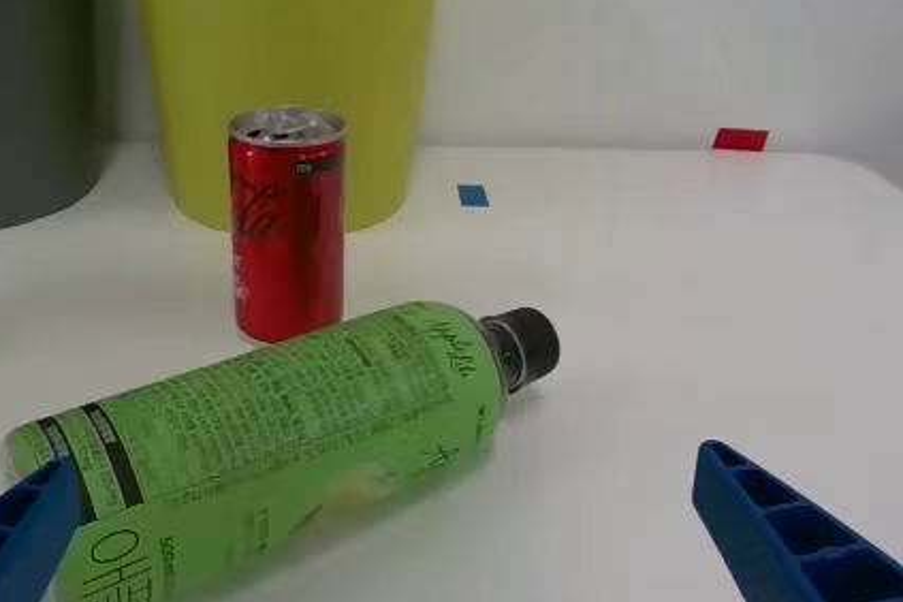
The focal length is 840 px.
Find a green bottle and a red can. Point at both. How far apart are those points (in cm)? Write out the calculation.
Green bottle: pixel (284, 455), depth: about 25.4 cm
Red can: pixel (287, 223), depth: about 36.5 cm
Offset in the image plane: about 7.3 cm
Depth offset = 36.5 - 25.4 = 11.1 cm
Straight-line distance = sqrt(offset in the image plane^2 + depth offset^2) = sqrt(7.3^2 + 11.1^2) = 13.3 cm
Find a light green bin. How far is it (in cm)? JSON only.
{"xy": [284, 7], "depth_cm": 43.5}
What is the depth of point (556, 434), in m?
0.348
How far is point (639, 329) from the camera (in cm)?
42.7
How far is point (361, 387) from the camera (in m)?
0.274
